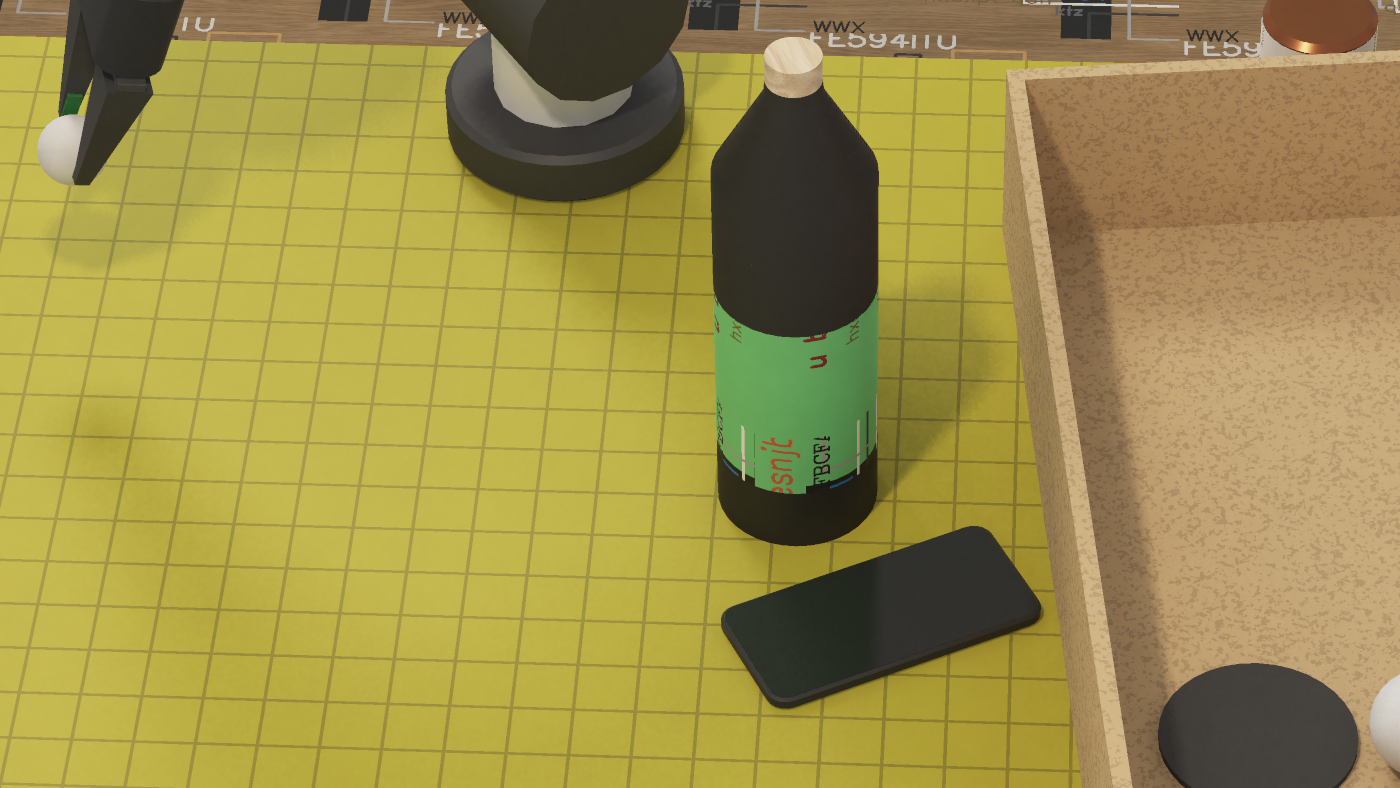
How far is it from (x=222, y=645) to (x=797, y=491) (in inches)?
12.61

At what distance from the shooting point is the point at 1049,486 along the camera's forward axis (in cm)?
291.4

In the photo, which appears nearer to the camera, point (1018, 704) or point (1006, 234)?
point (1018, 704)

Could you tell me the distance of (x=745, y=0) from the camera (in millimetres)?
4637

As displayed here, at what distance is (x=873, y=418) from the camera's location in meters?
2.92

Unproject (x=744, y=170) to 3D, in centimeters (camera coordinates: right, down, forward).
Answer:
(2.3, -11.6, 279.0)

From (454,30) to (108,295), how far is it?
153.6 centimetres

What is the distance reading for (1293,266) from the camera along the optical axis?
10.169 ft

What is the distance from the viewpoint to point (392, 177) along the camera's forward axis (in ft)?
10.42

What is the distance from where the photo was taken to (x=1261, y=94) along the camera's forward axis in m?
3.06

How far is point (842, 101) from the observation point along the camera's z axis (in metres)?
3.22

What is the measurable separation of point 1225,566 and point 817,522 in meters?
0.22

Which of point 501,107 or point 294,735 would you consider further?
point 501,107

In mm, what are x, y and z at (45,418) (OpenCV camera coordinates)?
(-368, 14, 3032)

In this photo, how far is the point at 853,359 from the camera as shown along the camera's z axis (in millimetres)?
2867

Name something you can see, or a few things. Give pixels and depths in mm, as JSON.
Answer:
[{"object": "bottle", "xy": [795, 309], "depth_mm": 2826}, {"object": "coaster", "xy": [1257, 730], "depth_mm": 2830}]

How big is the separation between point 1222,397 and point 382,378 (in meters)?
0.47
